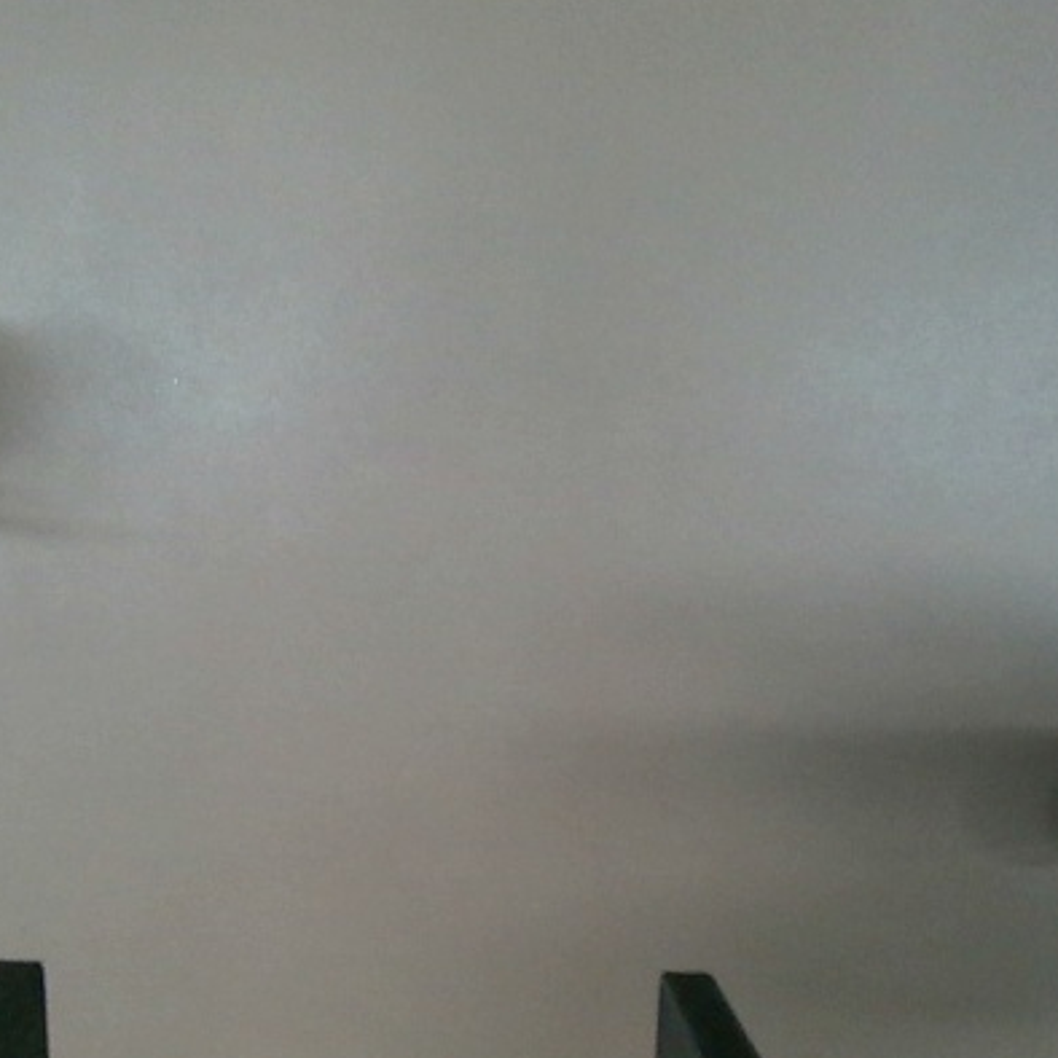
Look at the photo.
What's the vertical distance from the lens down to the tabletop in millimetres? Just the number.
606
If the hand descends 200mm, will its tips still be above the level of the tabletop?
Yes.
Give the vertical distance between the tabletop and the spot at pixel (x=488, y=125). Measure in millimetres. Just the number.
0
